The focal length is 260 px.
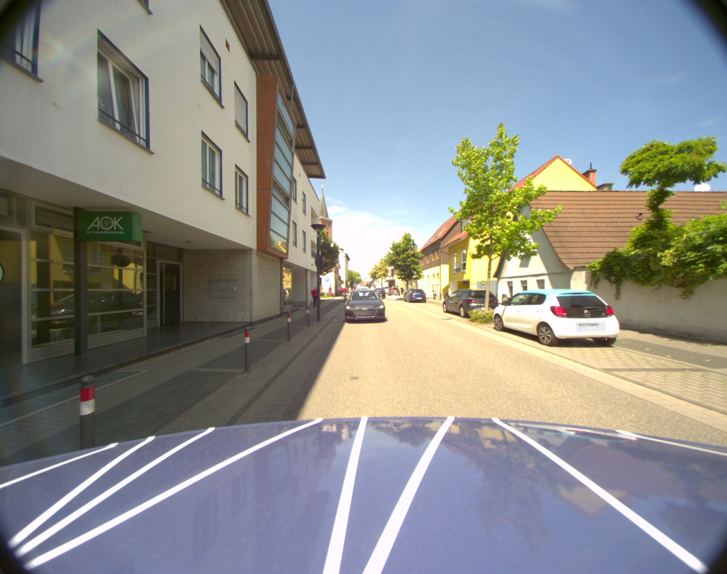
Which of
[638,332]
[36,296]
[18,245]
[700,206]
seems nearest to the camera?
[18,245]

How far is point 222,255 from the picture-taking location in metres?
9.73

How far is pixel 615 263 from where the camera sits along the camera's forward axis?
8.70 meters

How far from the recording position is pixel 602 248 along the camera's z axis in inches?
464

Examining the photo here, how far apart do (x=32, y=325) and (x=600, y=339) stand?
38.6 feet

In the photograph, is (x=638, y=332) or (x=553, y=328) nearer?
(x=553, y=328)

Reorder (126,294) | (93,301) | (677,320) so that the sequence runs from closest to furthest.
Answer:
(93,301) < (126,294) < (677,320)

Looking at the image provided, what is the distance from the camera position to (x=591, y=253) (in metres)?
11.7

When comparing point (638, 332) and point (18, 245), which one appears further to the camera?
point (638, 332)

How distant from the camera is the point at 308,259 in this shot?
19510 millimetres

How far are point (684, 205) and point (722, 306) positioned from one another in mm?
11896

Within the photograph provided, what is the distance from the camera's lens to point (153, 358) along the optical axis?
535cm

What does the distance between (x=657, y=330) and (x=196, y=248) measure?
1508 cm

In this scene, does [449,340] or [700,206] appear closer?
[449,340]

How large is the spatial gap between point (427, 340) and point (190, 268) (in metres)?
9.08

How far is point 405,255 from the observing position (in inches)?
1121

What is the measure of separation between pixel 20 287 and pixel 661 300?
49.7ft

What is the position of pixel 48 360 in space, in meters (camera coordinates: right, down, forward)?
(-5.80, 1.29, 4.69)

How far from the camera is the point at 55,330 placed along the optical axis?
5.61m

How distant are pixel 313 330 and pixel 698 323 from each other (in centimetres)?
1146

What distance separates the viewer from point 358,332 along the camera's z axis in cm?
937

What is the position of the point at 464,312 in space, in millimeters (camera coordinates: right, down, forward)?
(4897, 1138, 12575)

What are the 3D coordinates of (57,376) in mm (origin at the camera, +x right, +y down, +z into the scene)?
(-5129, 1447, 4255)
